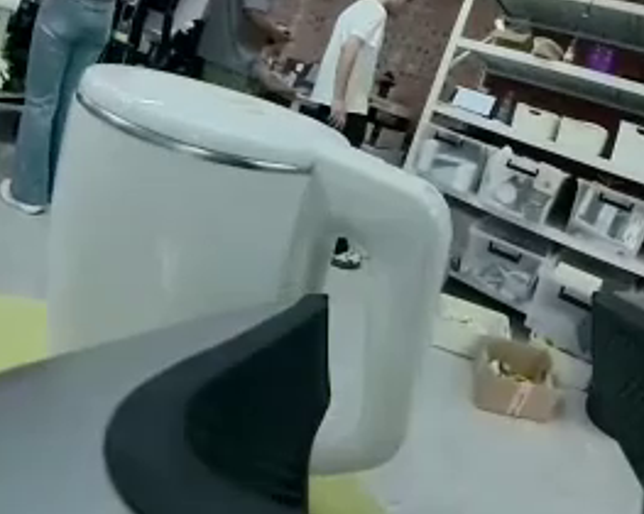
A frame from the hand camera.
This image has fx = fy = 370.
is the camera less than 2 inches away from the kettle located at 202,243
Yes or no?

No.

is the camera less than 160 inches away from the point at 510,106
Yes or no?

Yes.

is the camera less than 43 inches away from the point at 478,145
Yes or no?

No.

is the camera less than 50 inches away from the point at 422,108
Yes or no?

No.

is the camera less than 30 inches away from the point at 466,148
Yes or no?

No.

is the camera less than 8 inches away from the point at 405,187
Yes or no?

Yes.

